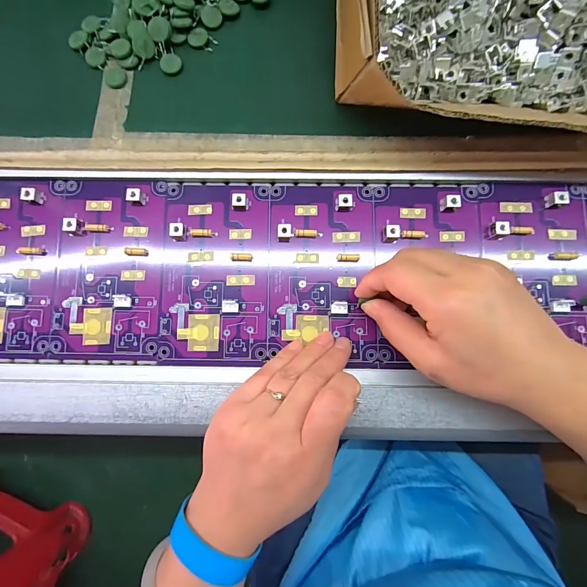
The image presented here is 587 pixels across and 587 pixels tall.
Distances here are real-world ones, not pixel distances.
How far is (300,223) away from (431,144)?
0.386 ft

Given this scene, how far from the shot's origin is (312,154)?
0.268 m

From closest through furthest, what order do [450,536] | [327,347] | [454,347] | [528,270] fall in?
[454,347] → [327,347] → [528,270] → [450,536]

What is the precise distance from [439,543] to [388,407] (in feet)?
0.558

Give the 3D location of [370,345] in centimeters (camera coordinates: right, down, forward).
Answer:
(5.7, 3.9, 26.6)

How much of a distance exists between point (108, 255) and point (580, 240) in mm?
373

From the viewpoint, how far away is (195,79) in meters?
0.276

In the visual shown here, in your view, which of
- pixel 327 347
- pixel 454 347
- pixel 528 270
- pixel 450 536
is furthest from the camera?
pixel 450 536

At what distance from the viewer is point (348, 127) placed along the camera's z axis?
0.276 metres

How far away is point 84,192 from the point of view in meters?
0.272

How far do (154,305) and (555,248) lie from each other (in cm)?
31.7

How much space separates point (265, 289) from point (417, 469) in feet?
0.870

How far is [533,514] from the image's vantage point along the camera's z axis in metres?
0.422

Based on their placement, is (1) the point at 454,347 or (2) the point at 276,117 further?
(2) the point at 276,117

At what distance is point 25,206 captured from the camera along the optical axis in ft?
0.871

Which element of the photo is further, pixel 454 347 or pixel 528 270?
pixel 528 270

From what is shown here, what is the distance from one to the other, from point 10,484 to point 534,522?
125.5 centimetres

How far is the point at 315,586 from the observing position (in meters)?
0.337

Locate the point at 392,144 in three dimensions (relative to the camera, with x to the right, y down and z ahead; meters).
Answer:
(0.076, -0.117, 0.272)

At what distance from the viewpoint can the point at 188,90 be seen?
0.899 ft

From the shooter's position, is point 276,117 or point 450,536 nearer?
point 276,117

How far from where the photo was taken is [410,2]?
0.246 metres

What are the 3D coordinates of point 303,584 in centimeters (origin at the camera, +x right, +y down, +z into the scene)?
(0.9, 28.6, 34.8)
